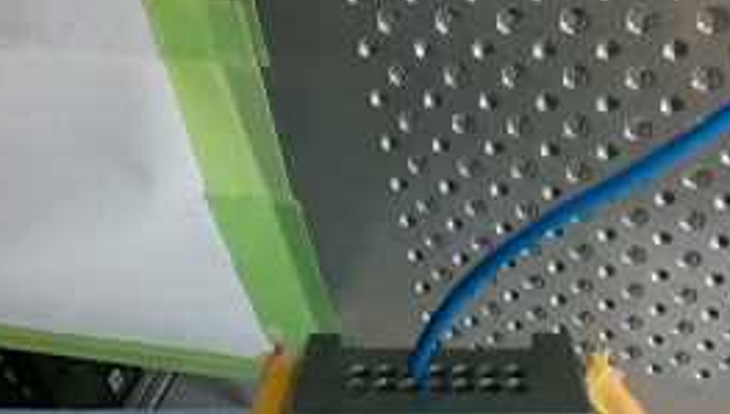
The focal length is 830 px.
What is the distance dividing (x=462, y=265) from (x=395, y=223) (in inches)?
1.34

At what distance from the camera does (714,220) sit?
295 millimetres

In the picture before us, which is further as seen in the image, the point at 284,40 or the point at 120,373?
the point at 120,373

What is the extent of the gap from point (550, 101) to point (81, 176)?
0.22 meters

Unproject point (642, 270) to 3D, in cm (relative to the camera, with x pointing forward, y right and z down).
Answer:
(32.3, 11.0, 2.5)

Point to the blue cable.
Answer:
(692,131)

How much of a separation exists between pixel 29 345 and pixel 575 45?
39.9cm

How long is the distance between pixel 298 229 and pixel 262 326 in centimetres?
8.4

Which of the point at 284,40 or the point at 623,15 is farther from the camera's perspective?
the point at 284,40

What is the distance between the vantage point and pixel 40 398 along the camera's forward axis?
3.010ft

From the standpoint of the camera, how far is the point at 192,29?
1.019 feet

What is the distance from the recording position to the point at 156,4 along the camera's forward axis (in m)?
0.31

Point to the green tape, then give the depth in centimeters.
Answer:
(248,148), 34.4 centimeters

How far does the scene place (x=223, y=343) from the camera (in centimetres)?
45.5

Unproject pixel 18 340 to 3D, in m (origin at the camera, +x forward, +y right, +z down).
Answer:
(0.525, -0.212, 0.082)

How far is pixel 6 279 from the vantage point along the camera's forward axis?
47.9 cm

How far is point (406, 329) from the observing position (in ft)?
1.30

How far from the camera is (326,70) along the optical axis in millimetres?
304

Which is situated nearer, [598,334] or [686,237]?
[686,237]
